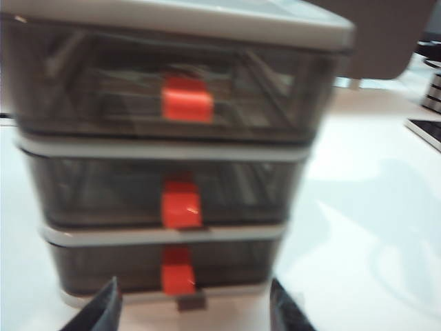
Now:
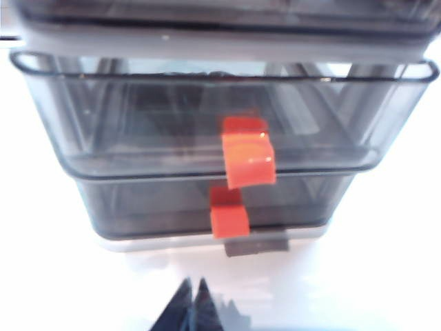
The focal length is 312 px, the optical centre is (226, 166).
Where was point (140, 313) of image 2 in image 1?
out of view
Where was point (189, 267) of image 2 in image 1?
[142, 323]
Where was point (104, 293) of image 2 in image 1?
out of view
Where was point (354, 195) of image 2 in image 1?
[295, 254]
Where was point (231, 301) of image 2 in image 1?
out of view
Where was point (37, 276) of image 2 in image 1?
out of view
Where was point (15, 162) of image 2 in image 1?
out of view
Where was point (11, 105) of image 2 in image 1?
out of view
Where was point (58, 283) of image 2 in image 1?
out of view
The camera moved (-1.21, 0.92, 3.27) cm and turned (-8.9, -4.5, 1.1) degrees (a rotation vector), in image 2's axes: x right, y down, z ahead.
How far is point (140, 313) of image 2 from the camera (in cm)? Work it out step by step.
In image 1: out of view, so can't triangulate
Depth ≈ 13.8 cm
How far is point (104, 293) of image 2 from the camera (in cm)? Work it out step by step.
In image 1: out of view, so can't triangulate
Depth ≈ 14.3 cm
